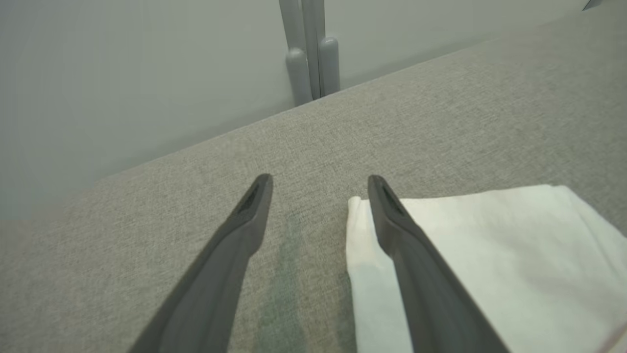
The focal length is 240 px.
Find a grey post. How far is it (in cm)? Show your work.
Pixel: (311, 49)
Edge pixels: (287, 53), (338, 47)
Span in the image = sqrt((338 - 287)**2 + (53 - 47)**2) = 51 px
Real span ~ 10.2 cm
Depth = focal length * real span / span in the image = 240 * 10.2 / 51 = 48.0 cm
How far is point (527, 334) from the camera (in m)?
0.096
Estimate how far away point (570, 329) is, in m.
0.095
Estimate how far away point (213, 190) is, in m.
0.153
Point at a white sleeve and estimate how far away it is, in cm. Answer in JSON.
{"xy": [489, 255], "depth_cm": 11.5}
